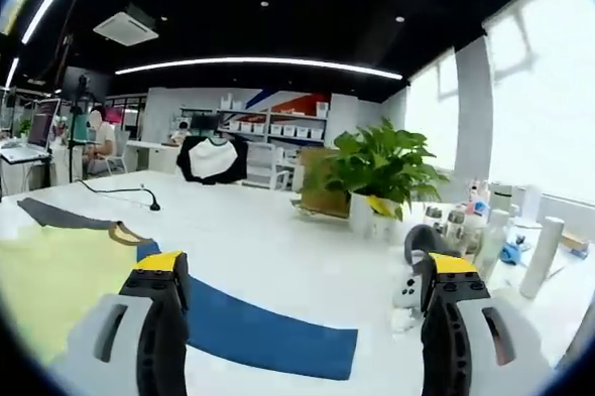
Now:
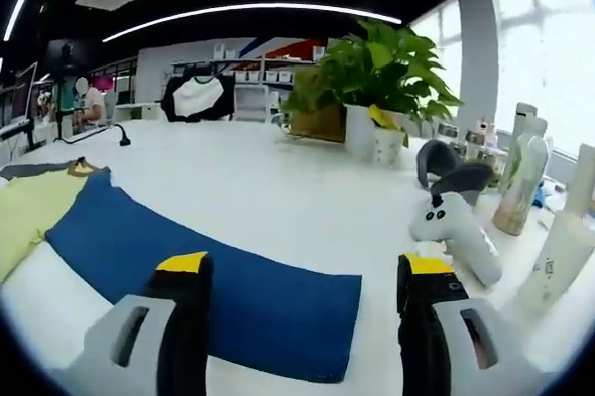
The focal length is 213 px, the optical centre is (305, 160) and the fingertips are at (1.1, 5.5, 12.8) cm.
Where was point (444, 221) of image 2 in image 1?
[412, 296]
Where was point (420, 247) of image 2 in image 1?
[396, 313]
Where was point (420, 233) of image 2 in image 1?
[397, 301]
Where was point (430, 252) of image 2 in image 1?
[402, 316]
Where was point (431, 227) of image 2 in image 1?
[404, 299]
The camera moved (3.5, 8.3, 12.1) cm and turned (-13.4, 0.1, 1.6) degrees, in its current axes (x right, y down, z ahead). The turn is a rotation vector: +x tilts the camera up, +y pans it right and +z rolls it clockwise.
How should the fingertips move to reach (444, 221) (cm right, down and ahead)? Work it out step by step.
Same point in image 1: (412, 296)
Lens distortion: too large to triangulate
Depth ≈ 17.4 cm
Right of the camera ≈ 13.9 cm
Down from the camera ≈ 6.1 cm
Offset = (right, down, depth) - fingertips = (13.9, 6.1, 17.4) - (1.1, 5.5, 12.8) = (12.8, 0.6, 4.6) cm
Would the fingertips close on that exact spot? no
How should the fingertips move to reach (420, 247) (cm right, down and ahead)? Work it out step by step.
Same point in image 1: (396, 313)
Lens distortion: too large to triangulate
Depth ≈ 17.0 cm
Right of the camera ≈ 11.0 cm
Down from the camera ≈ 8.3 cm
Offset = (right, down, depth) - fingertips = (11.0, 8.3, 17.0) - (1.1, 5.5, 12.8) = (9.9, 2.8, 4.2) cm
Would the fingertips close on that exact spot? no
